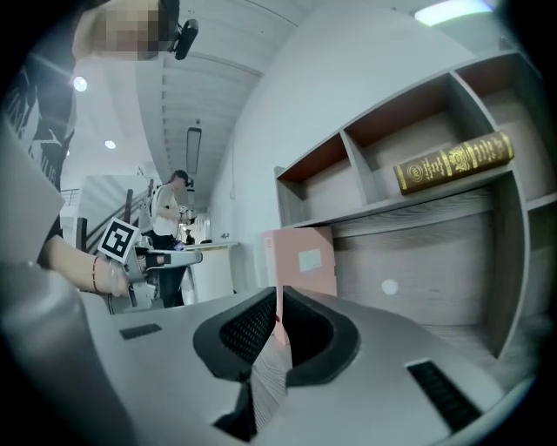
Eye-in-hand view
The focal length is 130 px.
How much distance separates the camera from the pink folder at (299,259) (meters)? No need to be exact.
0.34 meters
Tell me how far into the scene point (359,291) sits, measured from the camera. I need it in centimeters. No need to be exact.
37 centimeters
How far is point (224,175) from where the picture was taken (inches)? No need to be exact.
80 inches
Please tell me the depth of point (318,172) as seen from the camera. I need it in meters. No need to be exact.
0.50 meters
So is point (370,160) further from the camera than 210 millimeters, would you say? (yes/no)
yes
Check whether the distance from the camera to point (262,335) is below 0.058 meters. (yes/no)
no
